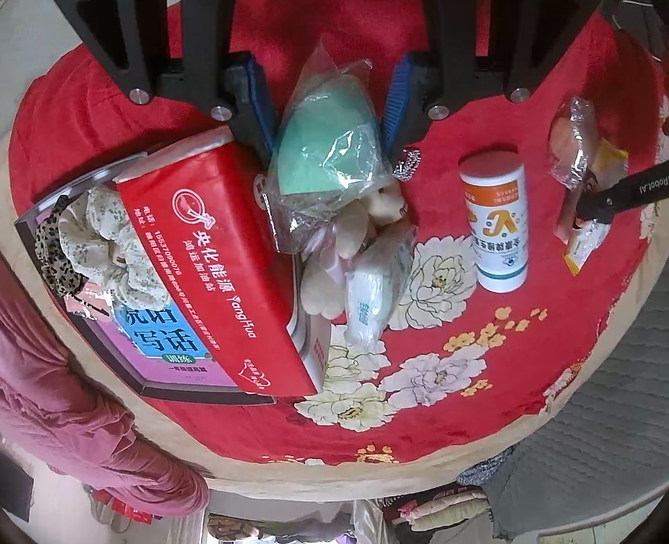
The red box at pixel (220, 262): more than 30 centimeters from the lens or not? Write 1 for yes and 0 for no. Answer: 0
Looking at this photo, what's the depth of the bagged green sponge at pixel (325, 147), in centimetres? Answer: 9.0 centimeters
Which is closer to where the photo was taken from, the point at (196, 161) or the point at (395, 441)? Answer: The point at (196, 161)
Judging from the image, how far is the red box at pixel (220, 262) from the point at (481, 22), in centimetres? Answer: 19.8 centimeters
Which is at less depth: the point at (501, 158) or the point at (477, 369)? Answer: The point at (501, 158)
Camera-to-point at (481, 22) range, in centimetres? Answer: 9.7 centimeters
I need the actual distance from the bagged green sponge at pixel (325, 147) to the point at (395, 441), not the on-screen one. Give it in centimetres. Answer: 56.8 centimeters
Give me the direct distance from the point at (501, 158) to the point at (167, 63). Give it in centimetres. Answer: 19.6 centimeters
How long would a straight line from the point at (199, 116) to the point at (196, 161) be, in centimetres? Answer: 8.2 centimeters
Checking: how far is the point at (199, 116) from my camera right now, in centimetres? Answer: 14.3 centimeters
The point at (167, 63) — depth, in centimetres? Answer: 5.3 centimeters
